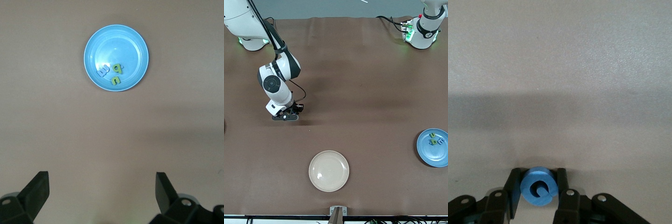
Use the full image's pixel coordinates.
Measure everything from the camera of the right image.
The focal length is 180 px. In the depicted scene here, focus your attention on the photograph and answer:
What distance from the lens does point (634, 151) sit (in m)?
0.153

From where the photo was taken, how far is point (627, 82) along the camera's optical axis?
145 millimetres

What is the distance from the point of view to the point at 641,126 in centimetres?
15.1

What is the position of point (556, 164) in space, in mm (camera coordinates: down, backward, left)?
(44, -154, 3)

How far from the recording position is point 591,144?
15.2 centimetres

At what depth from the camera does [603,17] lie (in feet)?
0.453

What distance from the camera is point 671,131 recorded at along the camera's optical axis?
0.498 ft

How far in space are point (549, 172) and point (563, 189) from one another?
0.028 metres

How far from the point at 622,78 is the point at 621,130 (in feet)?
0.137

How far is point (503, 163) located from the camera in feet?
0.502

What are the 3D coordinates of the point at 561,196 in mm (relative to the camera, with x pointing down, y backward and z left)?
(53, -114, -1)

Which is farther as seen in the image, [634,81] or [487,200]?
[634,81]

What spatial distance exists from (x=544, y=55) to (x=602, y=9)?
0.055m

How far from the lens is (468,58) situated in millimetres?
140

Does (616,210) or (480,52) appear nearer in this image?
(616,210)

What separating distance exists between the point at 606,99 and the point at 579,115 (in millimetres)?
25
